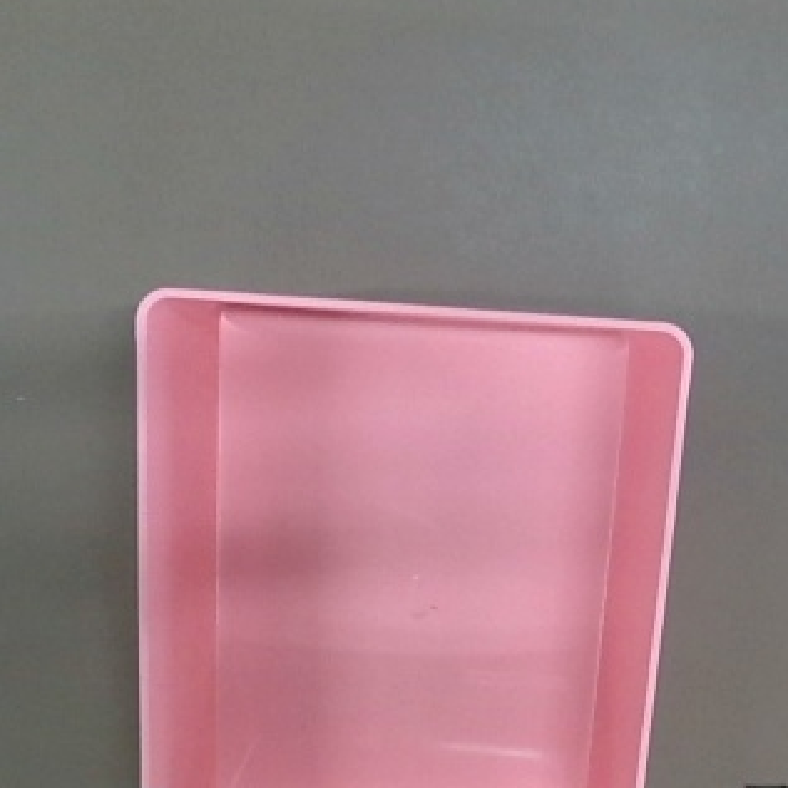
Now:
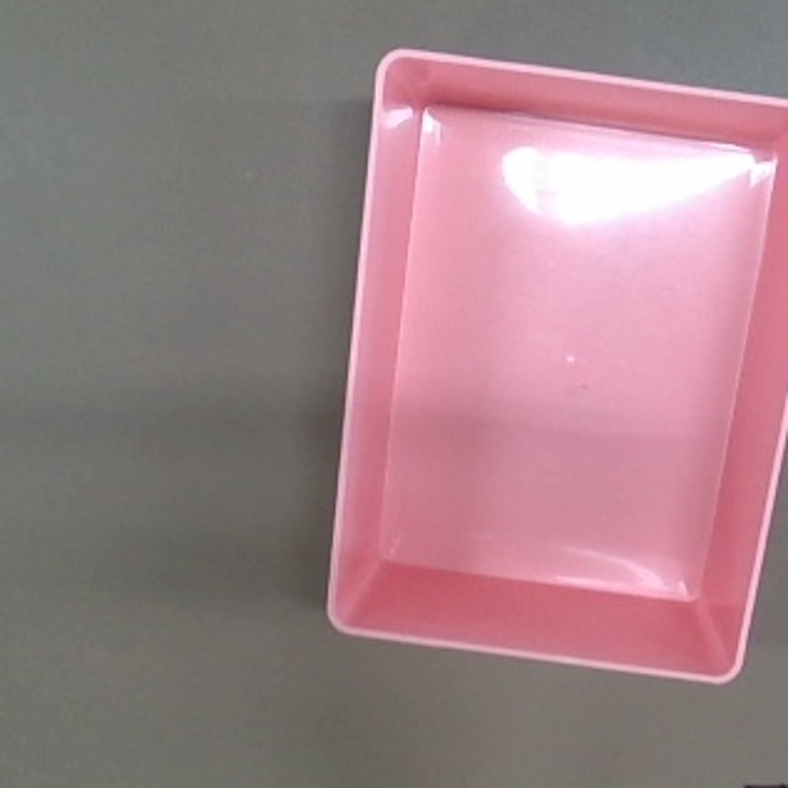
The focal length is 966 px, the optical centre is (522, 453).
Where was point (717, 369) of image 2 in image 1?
[580, 574]
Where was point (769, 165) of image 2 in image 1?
[618, 352]
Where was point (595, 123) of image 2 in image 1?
[416, 320]
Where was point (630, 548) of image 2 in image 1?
[502, 771]
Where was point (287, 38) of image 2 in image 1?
[45, 246]
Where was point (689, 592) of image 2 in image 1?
out of view
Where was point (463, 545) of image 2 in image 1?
[314, 786]
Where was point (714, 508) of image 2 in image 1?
[591, 721]
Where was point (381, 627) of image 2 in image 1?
out of view
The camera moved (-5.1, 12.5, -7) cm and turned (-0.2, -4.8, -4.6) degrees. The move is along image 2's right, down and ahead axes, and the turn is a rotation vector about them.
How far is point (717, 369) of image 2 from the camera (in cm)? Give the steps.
Match in image 1: (580, 574)
Lens distortion: small
Without the rotation = (580, 574) rotated by (0.2, 4.8, 4.6) degrees = (652, 579)
Shift in y = 579 - 369 = 210 px
Pixels from centre = 579 - 453 = 126 px
Depth = (focal length × move down - pixels from centre × move ahead) / shift = (966 × 12.5 - 126 × (-7)) / 210 = (12075 - (-882)) / 210 = 12957 / 210 = 61.7 cm
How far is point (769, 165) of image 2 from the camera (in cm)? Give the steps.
Match in image 1: (618, 352)
Lens distortion: small
Without the rotation = (618, 352) rotated by (0.2, 4.8, 4.6) degrees = (709, 359)
Shift in y = 359 - 165 = 194 px
Pixels from centre = 359 - 453 = -94 px
Depth = (focal length × move down - pixels from centre × move ahead) / shift = (966 × 12.5 - (-94) × (-7)) / 194 = (12075 - 658) / 194 = 11417 / 194 = 58.9 cm
